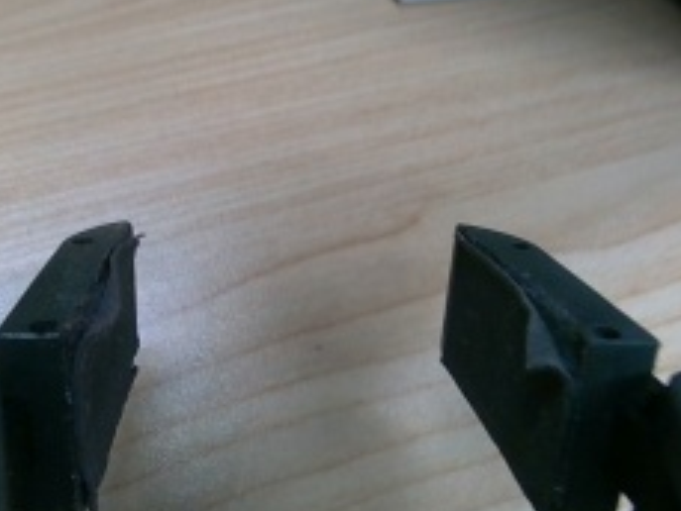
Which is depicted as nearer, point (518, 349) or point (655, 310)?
point (518, 349)

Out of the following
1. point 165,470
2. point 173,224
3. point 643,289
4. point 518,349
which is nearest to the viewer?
point 518,349

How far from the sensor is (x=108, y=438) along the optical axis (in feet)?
0.287

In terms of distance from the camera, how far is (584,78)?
6.94 inches

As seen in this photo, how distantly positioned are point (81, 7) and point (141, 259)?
0.236 ft

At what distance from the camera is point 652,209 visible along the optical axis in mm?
160

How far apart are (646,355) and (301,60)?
10.8 cm

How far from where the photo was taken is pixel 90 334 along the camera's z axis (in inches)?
2.89

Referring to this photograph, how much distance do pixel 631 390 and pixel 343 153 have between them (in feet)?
0.280

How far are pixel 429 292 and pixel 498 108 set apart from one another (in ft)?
0.183

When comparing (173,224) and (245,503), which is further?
(173,224)

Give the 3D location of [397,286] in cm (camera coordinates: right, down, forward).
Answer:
(1.1, 0.6, 13.4)

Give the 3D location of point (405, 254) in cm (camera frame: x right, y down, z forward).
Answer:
(1.3, 0.0, 13.8)

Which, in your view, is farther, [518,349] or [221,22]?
[221,22]

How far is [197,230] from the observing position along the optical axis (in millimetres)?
128

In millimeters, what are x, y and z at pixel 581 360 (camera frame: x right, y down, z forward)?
(25, 11, 75)

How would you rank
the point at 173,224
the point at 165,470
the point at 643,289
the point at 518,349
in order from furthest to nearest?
the point at 643,289 → the point at 173,224 → the point at 165,470 → the point at 518,349

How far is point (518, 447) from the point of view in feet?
0.284

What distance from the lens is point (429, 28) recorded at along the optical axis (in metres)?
0.173

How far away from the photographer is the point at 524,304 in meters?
0.085

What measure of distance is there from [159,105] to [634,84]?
0.122m

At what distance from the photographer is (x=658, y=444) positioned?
0.239 feet
